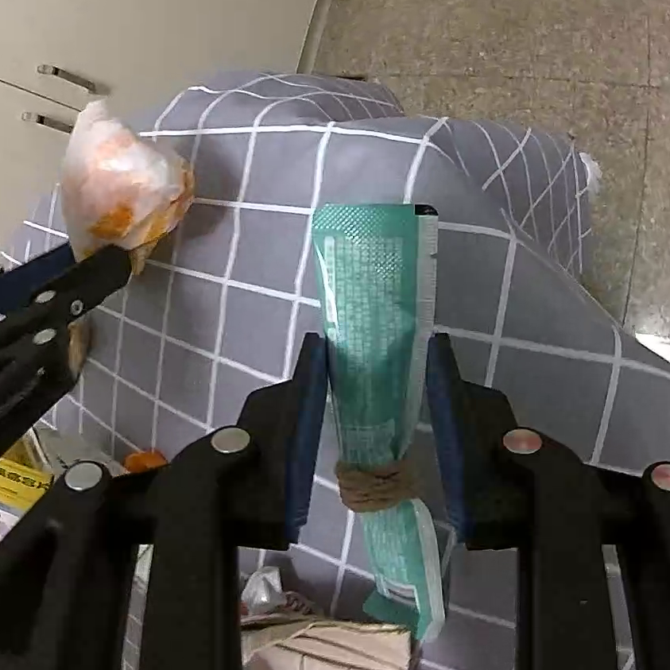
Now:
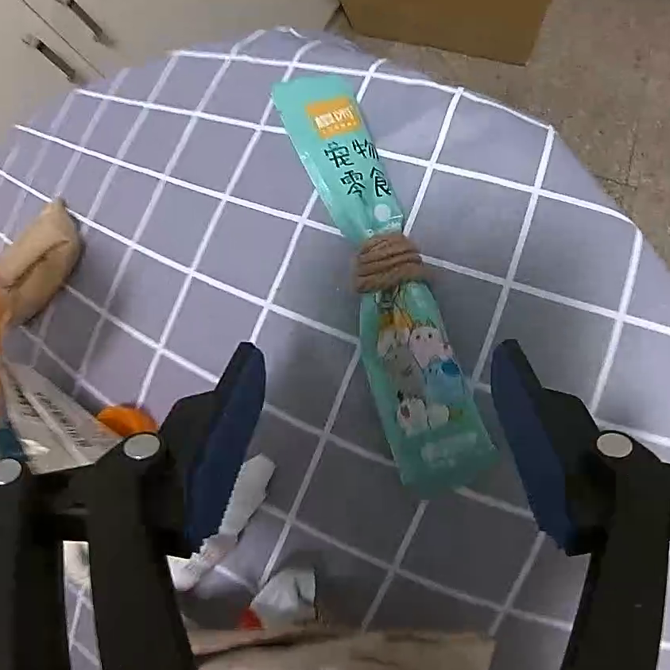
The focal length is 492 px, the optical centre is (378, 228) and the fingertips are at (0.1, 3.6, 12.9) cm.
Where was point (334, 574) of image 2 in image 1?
[305, 575]
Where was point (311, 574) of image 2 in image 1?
[277, 573]
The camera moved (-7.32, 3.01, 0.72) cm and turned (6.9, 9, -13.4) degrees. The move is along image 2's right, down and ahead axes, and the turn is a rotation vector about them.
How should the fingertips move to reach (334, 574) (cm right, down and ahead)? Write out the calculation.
Match in image 1: (305, 575)
Lens distortion: too large to triangulate
Depth by eye ~ 13.1 cm
Right of the camera ~ -1.4 cm
Down from the camera ~ 11.4 cm
From the fingertips = (right, down, depth) - fingertips = (-1.4, 11.4, 13.1) - (0.1, 3.6, 12.9) = (-1.5, 7.8, 0.2) cm
Would the fingertips close on that exact spot? no
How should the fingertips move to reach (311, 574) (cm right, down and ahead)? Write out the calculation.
Match in image 1: (277, 573)
Lens distortion: too large to triangulate
Depth by eye ~ 13.2 cm
Right of the camera ~ -2.2 cm
Down from the camera ~ 11.5 cm
From the fingertips = (right, down, depth) - fingertips = (-2.2, 11.5, 13.2) - (0.1, 3.6, 12.9) = (-2.3, 7.9, 0.3) cm
Would the fingertips close on that exact spot? no
